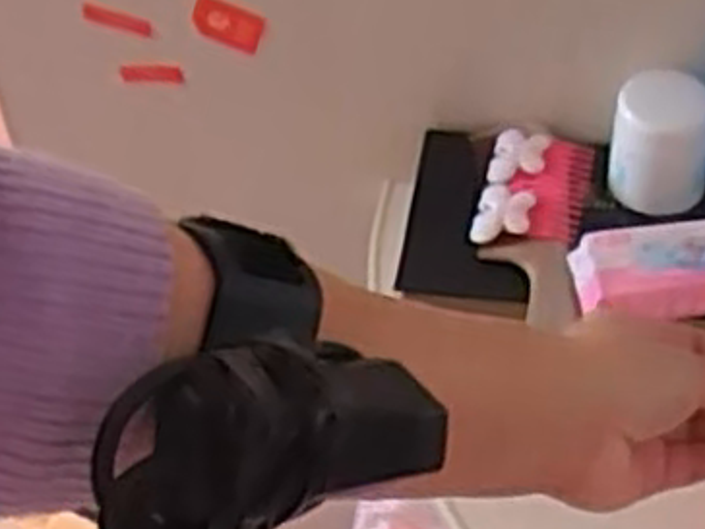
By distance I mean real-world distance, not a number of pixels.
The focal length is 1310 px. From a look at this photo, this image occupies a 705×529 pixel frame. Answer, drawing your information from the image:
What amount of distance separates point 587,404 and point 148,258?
0.164 m

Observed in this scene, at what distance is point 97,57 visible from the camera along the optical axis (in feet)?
2.527

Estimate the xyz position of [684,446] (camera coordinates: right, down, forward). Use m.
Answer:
(0.134, 0.073, 0.520)

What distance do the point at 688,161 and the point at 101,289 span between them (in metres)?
0.428

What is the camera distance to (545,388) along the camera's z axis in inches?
16.29

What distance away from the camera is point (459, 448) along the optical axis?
0.408m

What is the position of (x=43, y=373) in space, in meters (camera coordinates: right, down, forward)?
(-0.070, 0.024, 0.315)

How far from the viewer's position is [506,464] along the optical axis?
420 millimetres

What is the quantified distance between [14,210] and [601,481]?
0.237 m

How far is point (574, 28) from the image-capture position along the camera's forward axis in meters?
0.747

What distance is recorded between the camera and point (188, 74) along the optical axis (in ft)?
2.511

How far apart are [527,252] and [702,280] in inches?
3.57

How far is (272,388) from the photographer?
317 mm

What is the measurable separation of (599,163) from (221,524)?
46.3cm

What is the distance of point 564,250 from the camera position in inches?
26.02

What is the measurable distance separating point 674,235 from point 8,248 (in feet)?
1.375

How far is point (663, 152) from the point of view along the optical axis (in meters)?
0.670

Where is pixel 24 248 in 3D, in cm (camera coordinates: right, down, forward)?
(-7.3, -0.4, 31.1)
